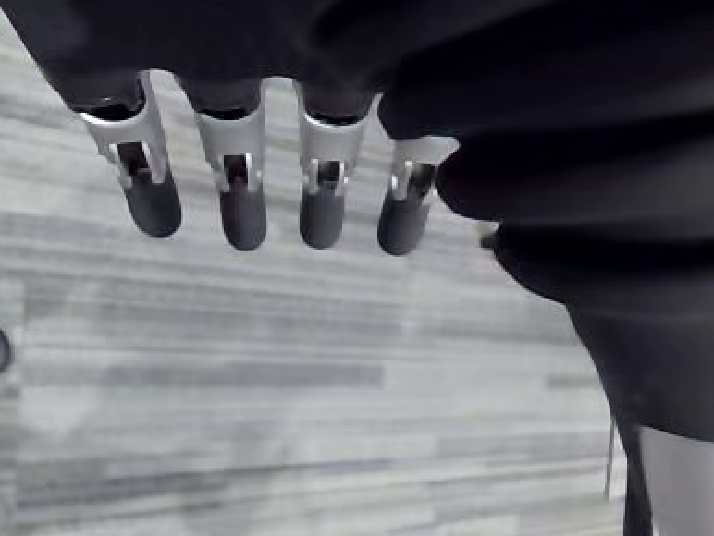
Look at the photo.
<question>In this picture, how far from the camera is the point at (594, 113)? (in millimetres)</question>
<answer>I'd say 63 millimetres.</answer>
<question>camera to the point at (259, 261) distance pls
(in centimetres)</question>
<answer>66.5 centimetres, roughly.</answer>
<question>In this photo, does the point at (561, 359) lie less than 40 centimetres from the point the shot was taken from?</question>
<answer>Nope</answer>
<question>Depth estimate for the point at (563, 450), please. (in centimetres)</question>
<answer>94.3 centimetres from the camera.</answer>
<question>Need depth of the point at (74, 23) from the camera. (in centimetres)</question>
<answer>The point at (74, 23) sits about 8.2 centimetres away.</answer>
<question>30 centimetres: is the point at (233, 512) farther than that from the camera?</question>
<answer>Yep</answer>
